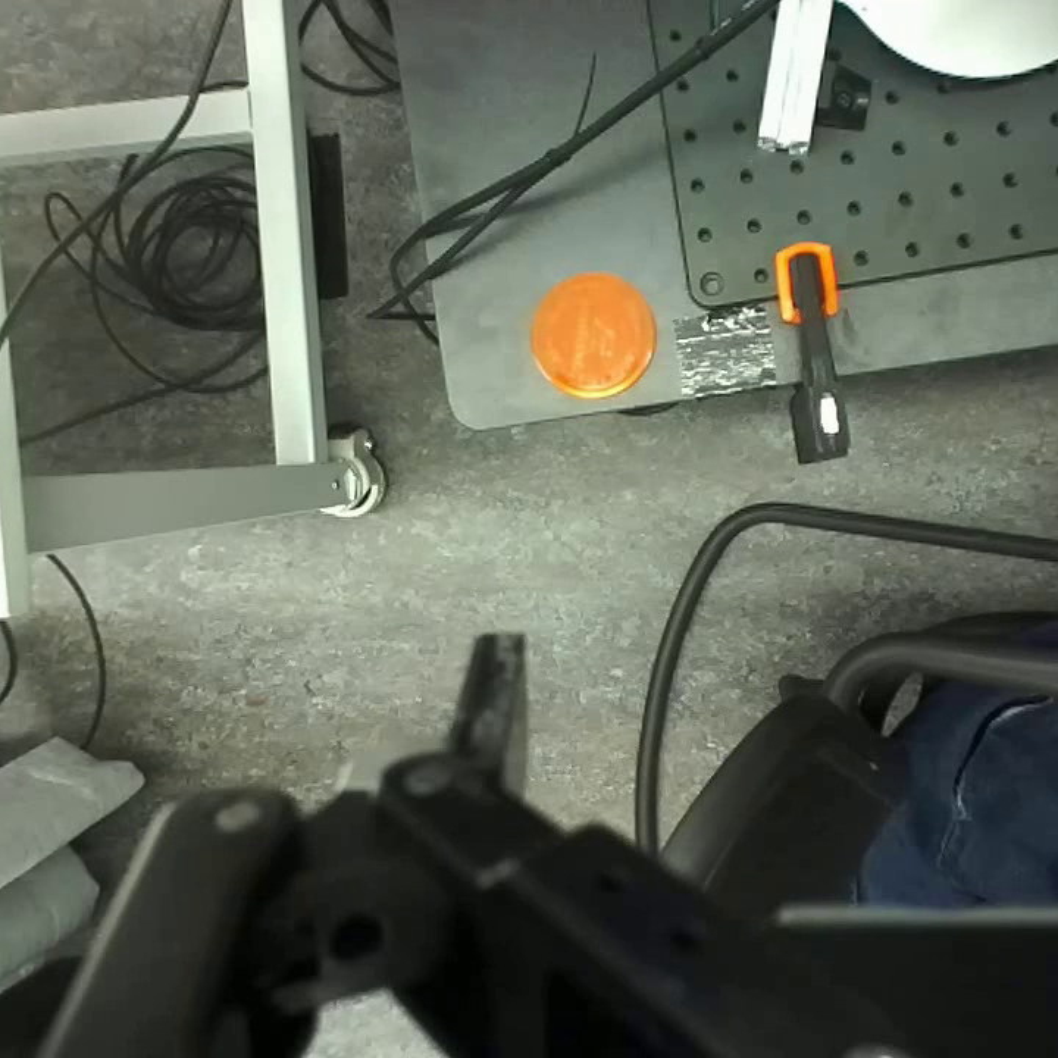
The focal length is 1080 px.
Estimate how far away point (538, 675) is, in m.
1.397
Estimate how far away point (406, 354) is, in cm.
138.7
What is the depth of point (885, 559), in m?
1.313
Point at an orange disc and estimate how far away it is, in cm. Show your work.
Location: (595, 332)
Edge pixels: (531, 336), (656, 336)
Apparent size = 656 − 531 = 125 px
True size ≈ 7.1 cm
Distance from the camera = focal length × true size ÷ apparent size = 1080 × 7.1 ÷ 125 = 61.3 cm
